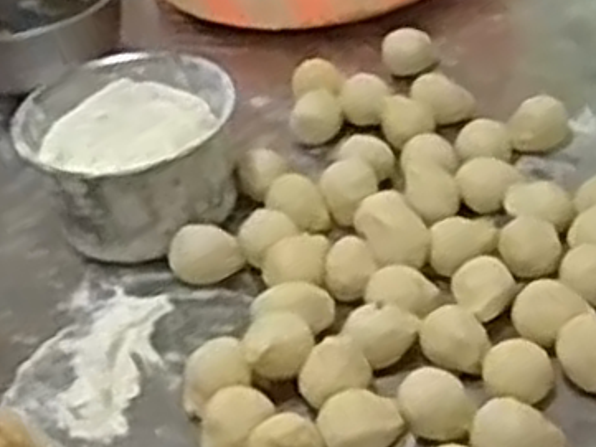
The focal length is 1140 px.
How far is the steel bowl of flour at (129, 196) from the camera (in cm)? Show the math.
Endpoints: (17, 153), (233, 154)
Real size: about 16.1 cm
Size in the image = sqrt((233 - 17)^2 + (154 - 153)^2) = 216 px
Distance from the camera = focal length * real size / size in the image = 1140 * 16.1 / 216 = 85.0 cm
